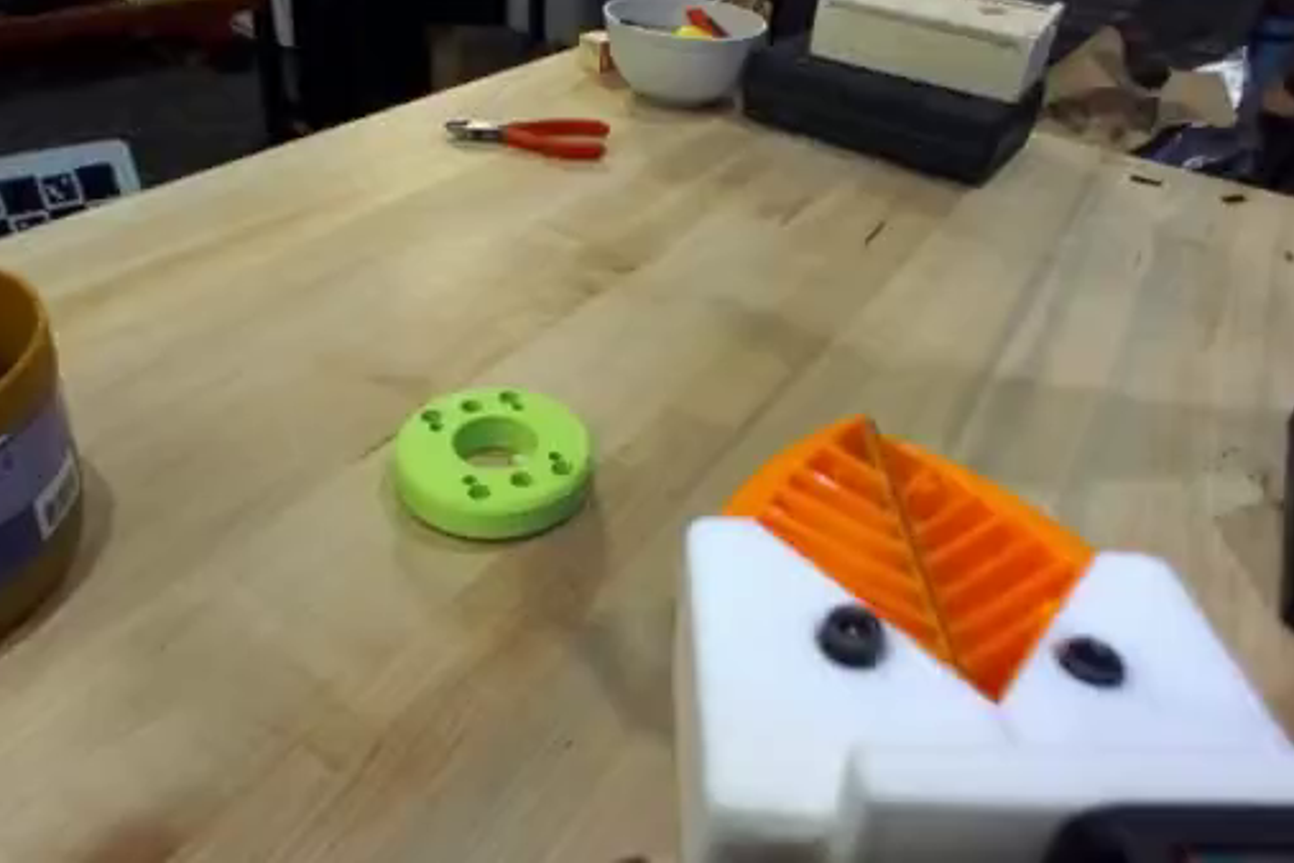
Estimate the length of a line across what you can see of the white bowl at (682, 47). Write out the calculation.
Physical size ≈ 12.3 cm
Edges: (611, 46), (746, 54)
Apparent size = √((746 - 611)² + (54 - 46)²) = 135 px
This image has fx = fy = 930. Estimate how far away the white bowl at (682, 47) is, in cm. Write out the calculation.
Distance = focal length × physical size / apparent size = 930 × 12.3 / 135 = 84.7 cm
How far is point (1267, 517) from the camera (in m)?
0.455
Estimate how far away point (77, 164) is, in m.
1.440
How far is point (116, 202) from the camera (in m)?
0.621
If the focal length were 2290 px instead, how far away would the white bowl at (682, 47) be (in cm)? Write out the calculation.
Distance = focal length × physical size / apparent size = 2290 × 12.3 / 135 = 208.6 cm
